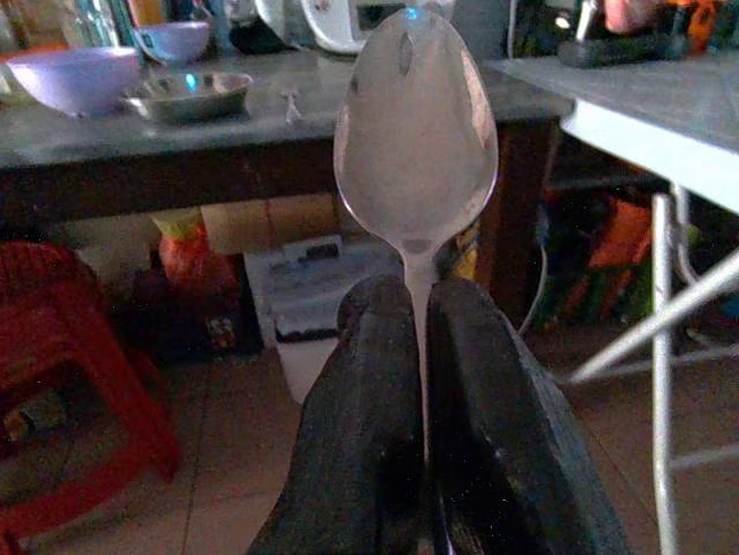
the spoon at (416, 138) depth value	11.9 centimetres
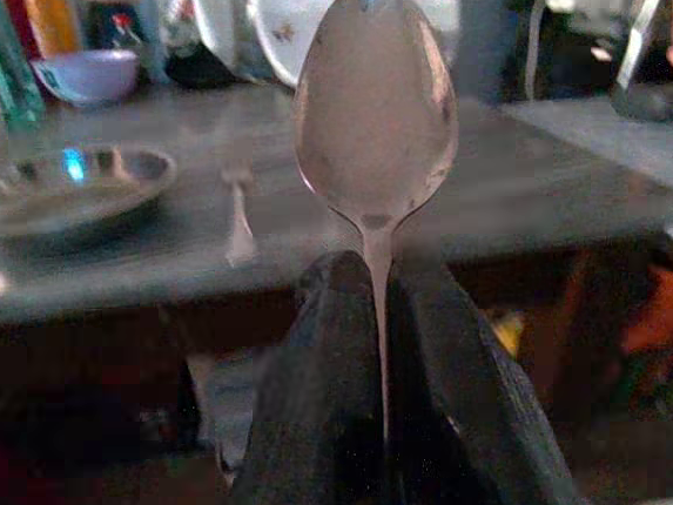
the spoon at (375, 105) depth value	11.6 centimetres
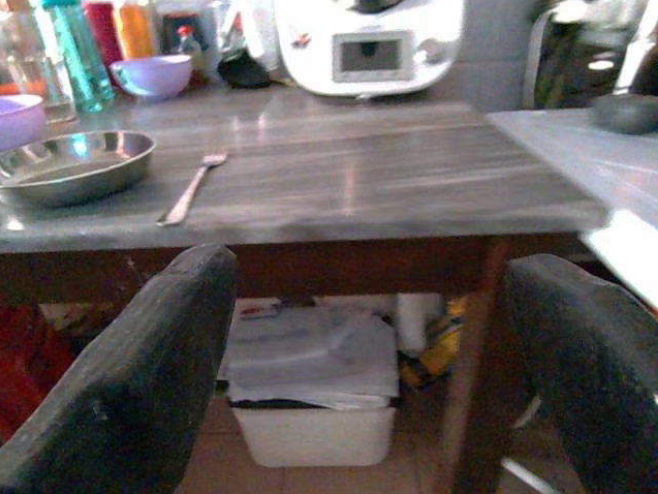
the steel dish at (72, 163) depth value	40.3 centimetres
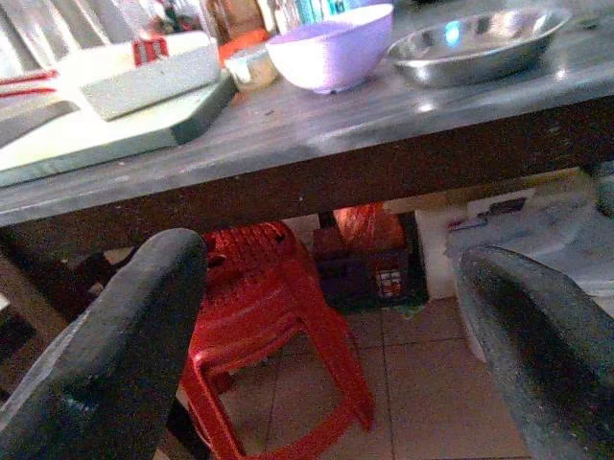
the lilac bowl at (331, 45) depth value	35.0 centimetres
